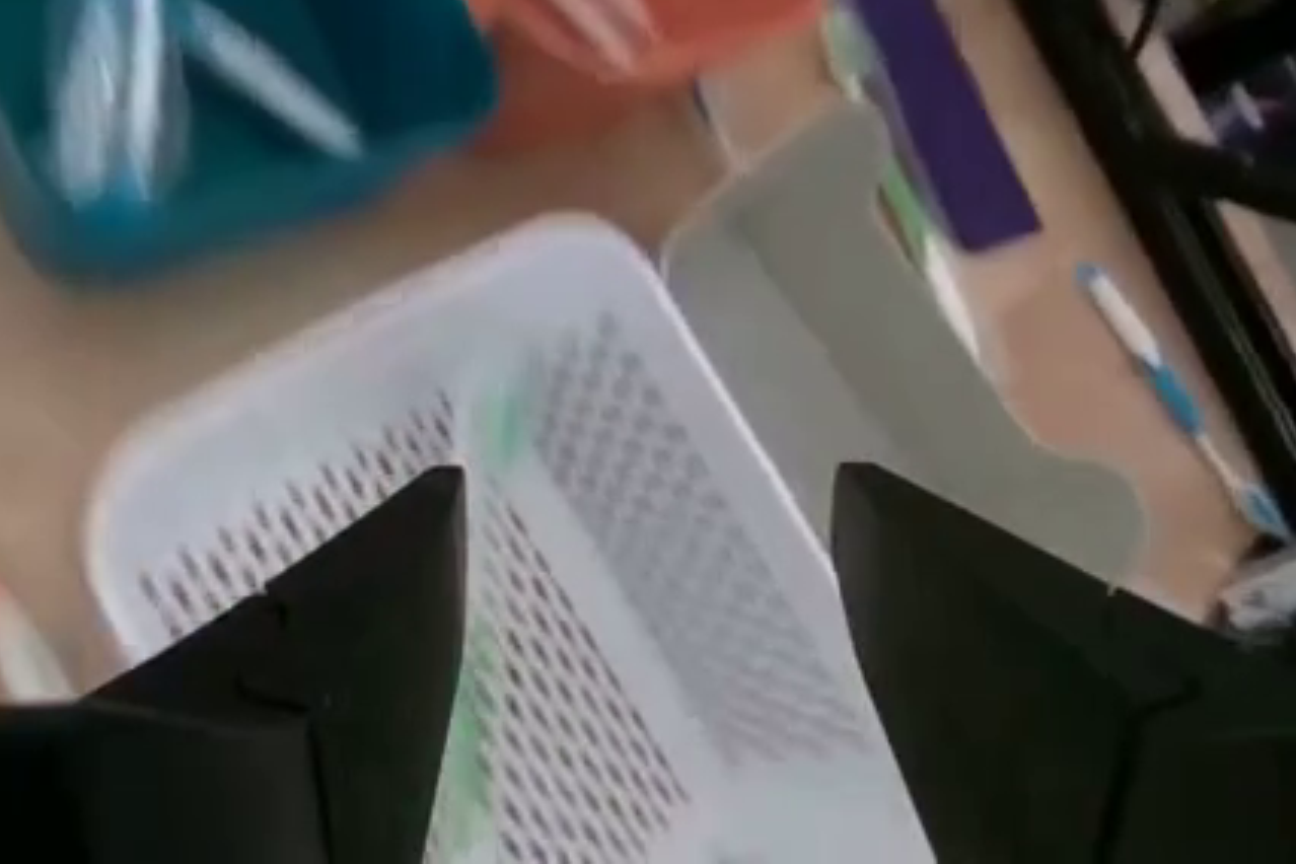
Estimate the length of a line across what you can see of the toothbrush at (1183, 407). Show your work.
Real size ≈ 19.1 cm
Edge pixels: (1081, 266), (1280, 539)
Apparent size = √((1280 − 1081)² + (539 − 266)²) = 338 px
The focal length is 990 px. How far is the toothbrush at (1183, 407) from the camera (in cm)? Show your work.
Distance = focal length × real size / apparent size = 990 × 19.1 / 338 = 55.9 cm
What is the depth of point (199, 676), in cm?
6.2
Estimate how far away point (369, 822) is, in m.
0.071
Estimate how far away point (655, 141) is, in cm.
39.0
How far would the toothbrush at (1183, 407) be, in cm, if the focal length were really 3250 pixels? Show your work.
Distance = focal length × real size / apparent size = 3250 × 19.1 / 338 = 183.7 cm
